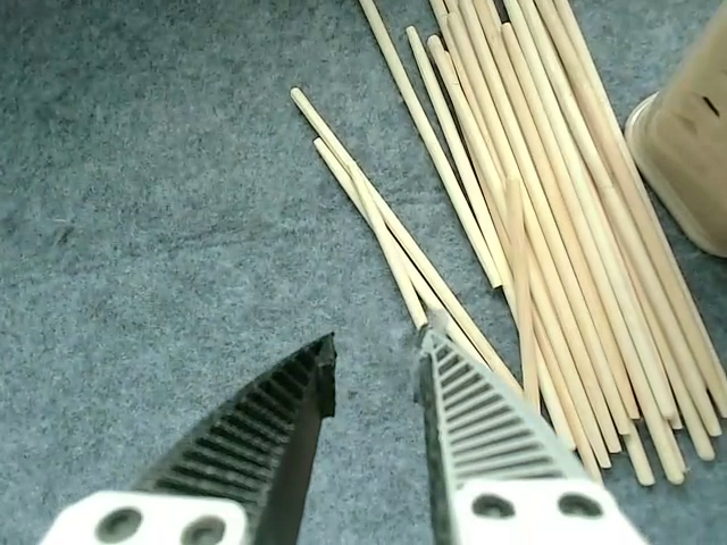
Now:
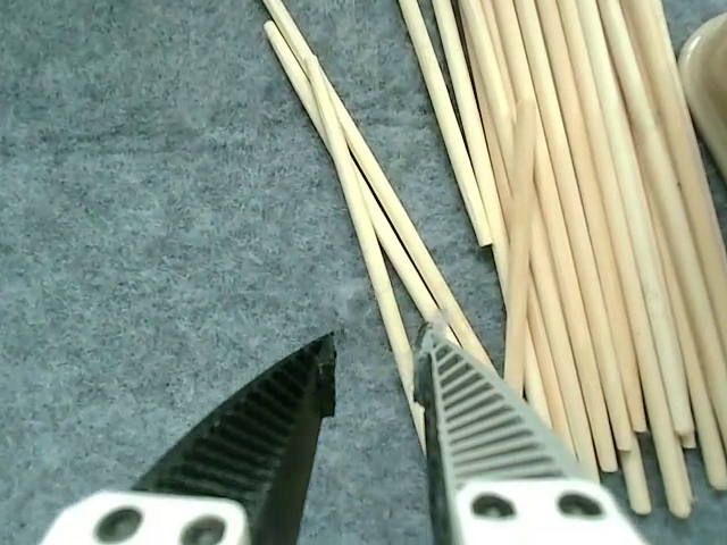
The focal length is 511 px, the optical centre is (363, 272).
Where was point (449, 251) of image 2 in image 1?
[470, 294]
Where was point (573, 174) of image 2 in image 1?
[555, 226]
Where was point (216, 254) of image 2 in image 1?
[295, 314]
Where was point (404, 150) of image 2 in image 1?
[427, 221]
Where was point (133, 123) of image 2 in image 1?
[224, 222]
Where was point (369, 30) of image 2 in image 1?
[391, 135]
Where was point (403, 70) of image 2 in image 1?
[420, 162]
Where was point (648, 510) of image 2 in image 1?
[652, 482]
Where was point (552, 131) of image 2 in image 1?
[535, 196]
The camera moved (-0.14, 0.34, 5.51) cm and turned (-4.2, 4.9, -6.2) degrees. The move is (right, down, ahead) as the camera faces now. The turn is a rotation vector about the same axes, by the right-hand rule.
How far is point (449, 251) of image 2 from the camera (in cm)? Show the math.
In image 1: (470, 294)
Lens distortion: small
Corrected for the turn = (470, 294) rotated by (4.2, -4.9, 6.2) degrees = (424, 265)
Shift in x = 424 - 449 = -25 px
Pixels from centre = 424 - 363 = 61 px
Depth = (focal length · move right - pixels from centre · move ahead) / shift = (511 · (-0.14) - 61 · 5.51) / (-25) = (-71.54 - 336.11) / (-25) = -407.65 / (-25) = 16.3 cm
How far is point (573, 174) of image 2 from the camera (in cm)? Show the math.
In image 1: (555, 226)
Lens distortion: small
Corrected for the turn = (555, 226) rotated by (4.2, -4.9, 6.2) degrees = (514, 208)
Shift in x = 514 - 573 = -59 px
Pixels from centre = 514 - 363 = 151 px
Depth = (focal length · move right - pixels from centre · move ahead) / shift = (511 · (-0.14) - 151 · 5.51) / (-59) = (-71.54 - 832.01) / (-59) = -903.55 / (-59) = 15.3 cm
